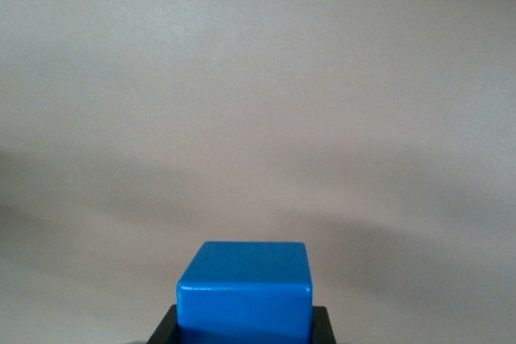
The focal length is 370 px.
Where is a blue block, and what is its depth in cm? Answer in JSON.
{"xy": [244, 293], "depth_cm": 13.4}
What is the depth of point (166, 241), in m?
0.35
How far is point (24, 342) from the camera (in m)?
0.40
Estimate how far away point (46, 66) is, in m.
0.32
